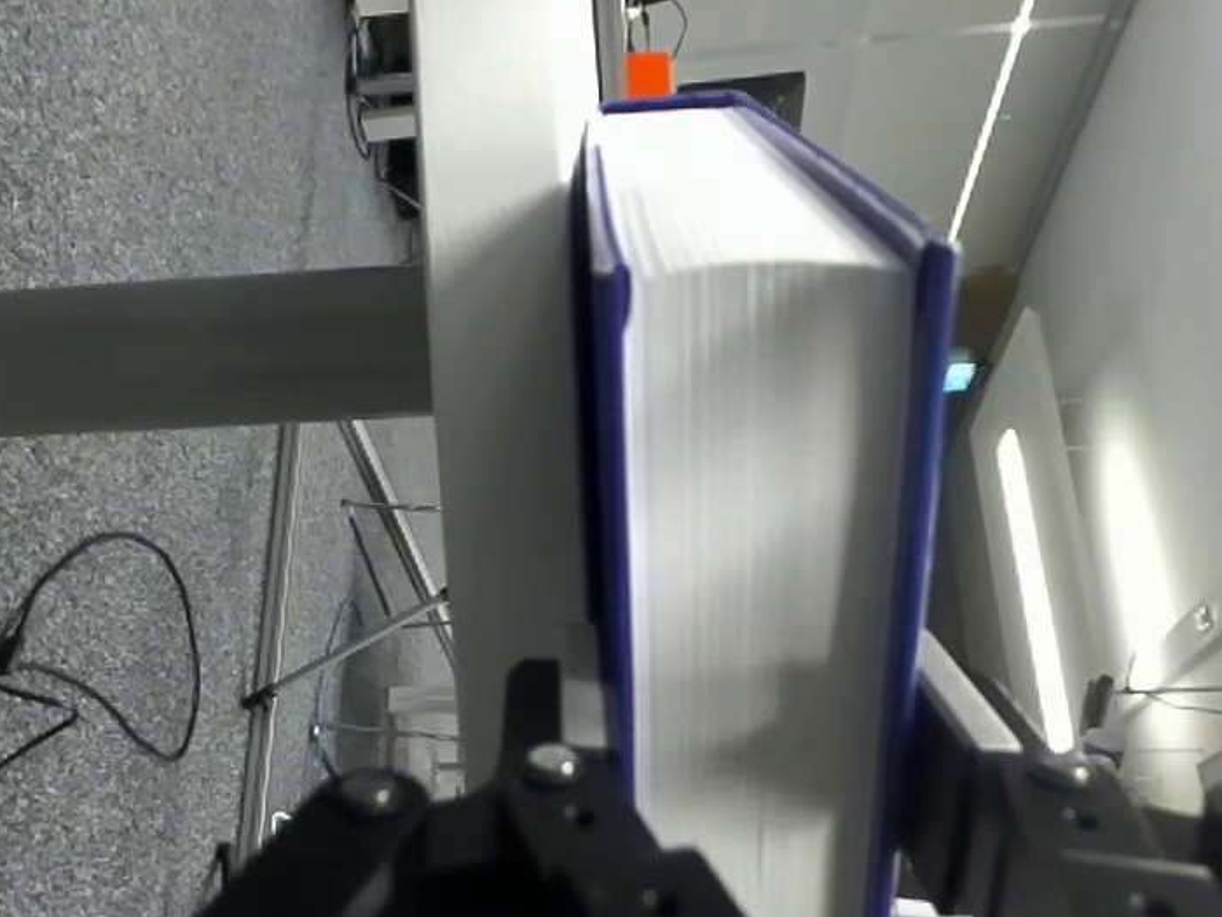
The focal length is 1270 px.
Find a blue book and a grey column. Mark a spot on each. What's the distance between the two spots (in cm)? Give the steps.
Blue book: pixel (768, 282), depth ≈ 12.5 cm
Grey column: pixel (280, 348), depth ≈ 71.8 cm
Offset across the image ≈ 18.7 cm
Depth offset = 71.8 - 12.5 = 59.3 cm
Total distance = sqrt(offset across the image^2 + depth offset^2) = sqrt(18.7^2 + 59.3^2) = 62.2 cm
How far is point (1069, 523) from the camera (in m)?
4.679
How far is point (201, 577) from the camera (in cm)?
173.4
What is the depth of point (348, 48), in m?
2.663
